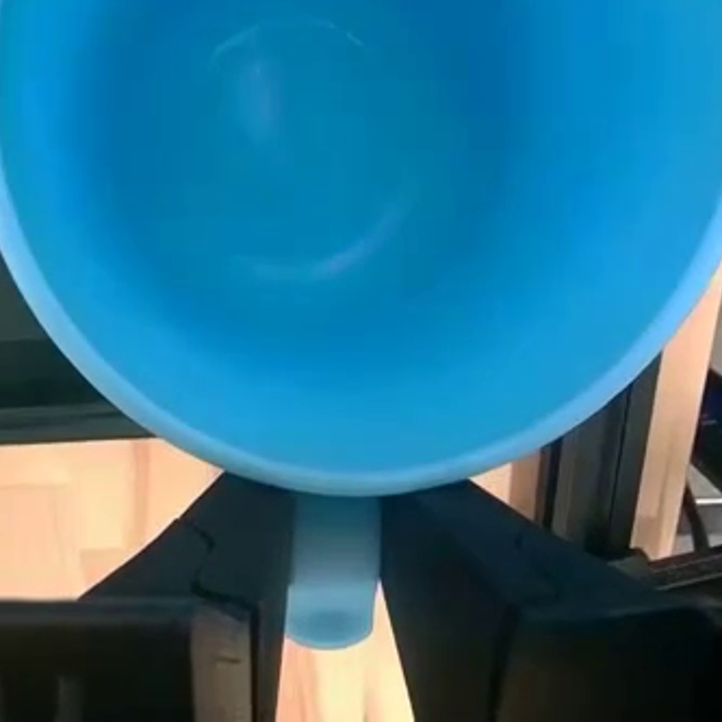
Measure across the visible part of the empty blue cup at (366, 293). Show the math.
Actual span ≈ 6.9 cm
Edge pixels: (22, 293), (699, 293)
Span in pixels = 699 - 22 = 677 px
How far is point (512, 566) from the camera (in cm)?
6.5
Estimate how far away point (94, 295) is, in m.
0.082
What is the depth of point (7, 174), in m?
0.068
